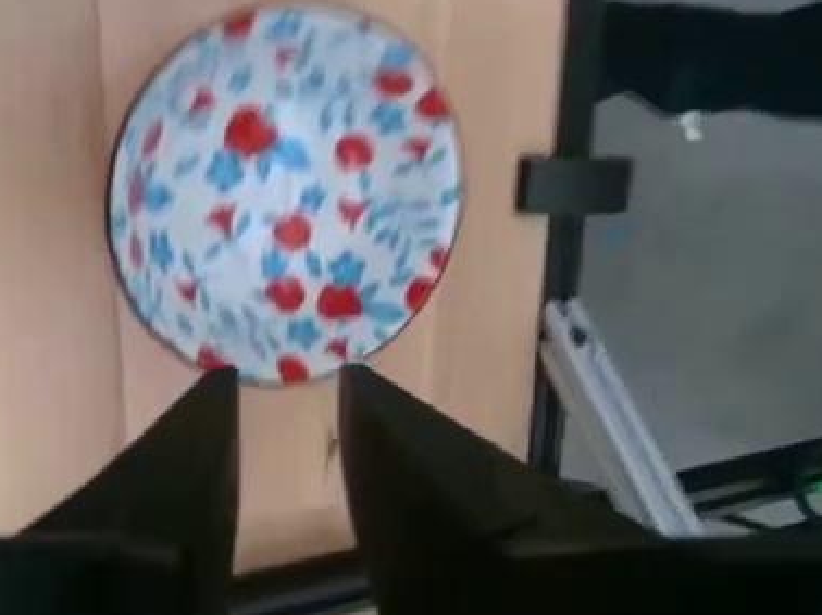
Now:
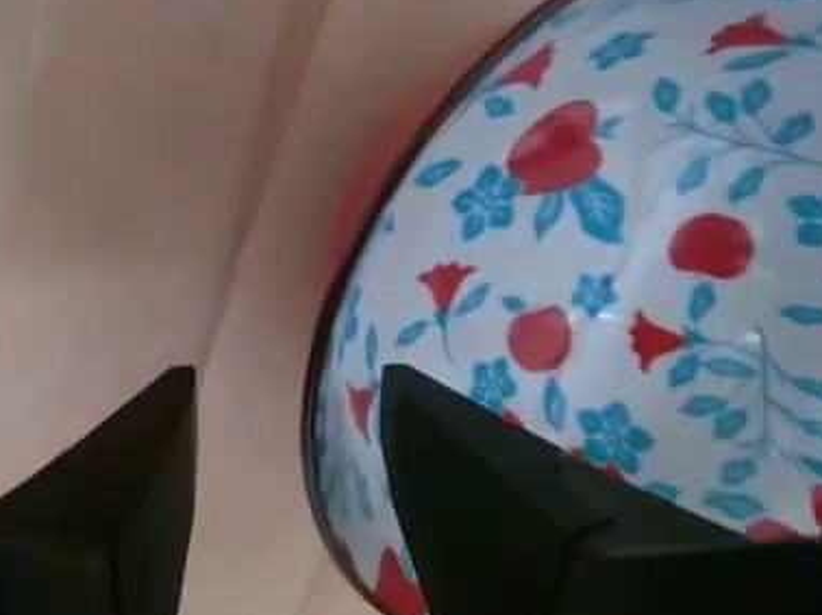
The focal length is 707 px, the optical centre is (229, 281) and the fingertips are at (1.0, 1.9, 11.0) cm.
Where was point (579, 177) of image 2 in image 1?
[271, 138]
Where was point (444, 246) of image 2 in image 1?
[213, 200]
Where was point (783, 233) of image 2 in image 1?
[376, 132]
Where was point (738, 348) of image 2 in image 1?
[386, 199]
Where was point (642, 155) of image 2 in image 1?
[296, 118]
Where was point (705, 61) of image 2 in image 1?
[285, 70]
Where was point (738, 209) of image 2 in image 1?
[355, 128]
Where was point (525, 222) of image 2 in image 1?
[252, 174]
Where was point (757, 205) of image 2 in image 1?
[360, 123]
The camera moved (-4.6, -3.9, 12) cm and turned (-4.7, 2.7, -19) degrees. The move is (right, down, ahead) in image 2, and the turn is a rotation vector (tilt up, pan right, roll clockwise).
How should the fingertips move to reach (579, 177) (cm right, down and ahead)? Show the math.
Same point in image 1: (271, 138)
Lens distortion: small
Corrected for the turn = (271, 138) rotated by (4.7, -2.7, 19) degrees = (293, 95)
Disparity in x = 293 - 579 = -286 px
Pixels from centre = 293 - 229 = 64 px
Depth = (focal length * move right - pixels from centre * move ahead) / disparity = (707 * (-4.6) - 64 * 12) / (-286) = (-3252.2 - 768) / (-286) = -4020.2 / (-286) = 14.1 cm
Right of the camera = (x - centre x) * depth / focal length = (579 - 229) * 14.1 / 707 = 7.0 cm
Down from the camera = (y - centre y) * depth / focal length = (177 - 281) * 14.1 / 707 = -2.1 cm
Offset = (right, down, depth) - fingertips = (7.0, -2.1, 14.1) - (1.0, 1.9, 11.0) = (6.0, -4.0, 3.1) cm
Would closing now pinch that exact spot? no
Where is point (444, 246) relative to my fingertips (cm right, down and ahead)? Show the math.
Same point in image 1: (213, 200)
Lens distortion: small
Corrected for the turn = (213, 200) rotated by (4.7, -2.7, 19) degrees = (217, 135)
Disparity in x = 217 - 444 = -227 px
Pixels from centre = 217 - 229 = -12 px
Depth = (focal length * move right - pixels from centre * move ahead) / disparity = (707 * (-4.6) - (-12) * 12) / (-227) = (-3252.2 - (-144)) / (-227) = -3108.2 / (-227) = 13.7 cm
Right of the camera = (x - centre x) * depth / focal length = (444 - 229) * 13.7 / 707 = 4.2 cm
Down from the camera = (y - centre y) * depth / focal length = (246 - 281) * 13.7 / 707 = -0.7 cm
Offset = (right, down, depth) - fingertips = (4.2, -0.7, 13.7) - (1.0, 1.9, 11.0) = (3.2, -2.6, 2.7) cm
Would closing now pinch that exact spot? no
